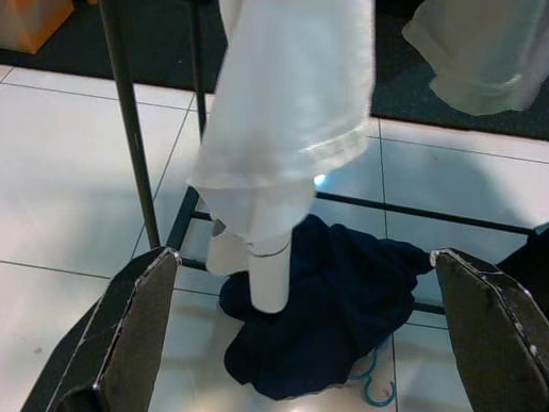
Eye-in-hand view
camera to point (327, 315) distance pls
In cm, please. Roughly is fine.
77

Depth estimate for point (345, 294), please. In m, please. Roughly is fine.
0.77

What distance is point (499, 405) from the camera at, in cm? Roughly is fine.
8

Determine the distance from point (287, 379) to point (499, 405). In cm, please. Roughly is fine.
74

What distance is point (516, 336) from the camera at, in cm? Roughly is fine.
7

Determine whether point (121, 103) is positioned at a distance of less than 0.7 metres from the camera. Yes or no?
Yes.

